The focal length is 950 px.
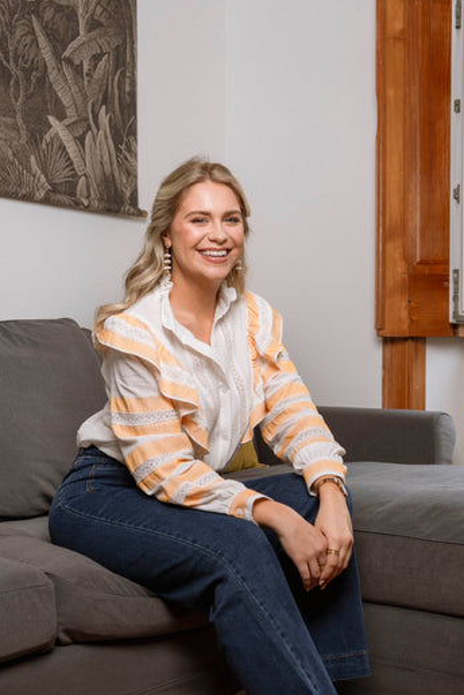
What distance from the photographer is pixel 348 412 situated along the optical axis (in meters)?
2.79

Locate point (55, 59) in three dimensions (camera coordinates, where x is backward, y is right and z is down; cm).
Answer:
(-289, -52, -85)

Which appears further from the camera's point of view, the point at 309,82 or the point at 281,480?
the point at 309,82

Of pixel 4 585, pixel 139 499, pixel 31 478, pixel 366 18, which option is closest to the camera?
pixel 4 585

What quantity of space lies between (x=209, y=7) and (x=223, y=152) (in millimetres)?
515

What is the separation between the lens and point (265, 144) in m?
3.61

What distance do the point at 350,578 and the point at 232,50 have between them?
248 cm

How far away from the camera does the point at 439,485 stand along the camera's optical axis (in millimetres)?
2073

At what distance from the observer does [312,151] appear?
3513 mm

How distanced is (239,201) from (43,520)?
810 mm

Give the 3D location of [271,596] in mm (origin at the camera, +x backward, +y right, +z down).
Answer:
(-1504, 64, 397)

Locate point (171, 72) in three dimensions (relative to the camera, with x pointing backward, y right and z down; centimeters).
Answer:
(-340, -21, -96)

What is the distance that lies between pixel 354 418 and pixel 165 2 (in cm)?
162

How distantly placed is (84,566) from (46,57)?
177 cm

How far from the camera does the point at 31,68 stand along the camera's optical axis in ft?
9.21

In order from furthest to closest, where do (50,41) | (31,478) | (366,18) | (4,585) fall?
(366,18) → (50,41) → (31,478) → (4,585)

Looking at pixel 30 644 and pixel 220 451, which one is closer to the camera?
pixel 30 644

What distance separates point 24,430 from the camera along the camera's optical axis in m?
2.17

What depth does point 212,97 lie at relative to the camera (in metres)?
3.60

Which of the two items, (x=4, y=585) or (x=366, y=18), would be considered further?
(x=366, y=18)

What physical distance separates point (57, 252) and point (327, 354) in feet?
3.56

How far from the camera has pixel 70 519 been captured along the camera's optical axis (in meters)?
1.75

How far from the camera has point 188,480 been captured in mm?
1676
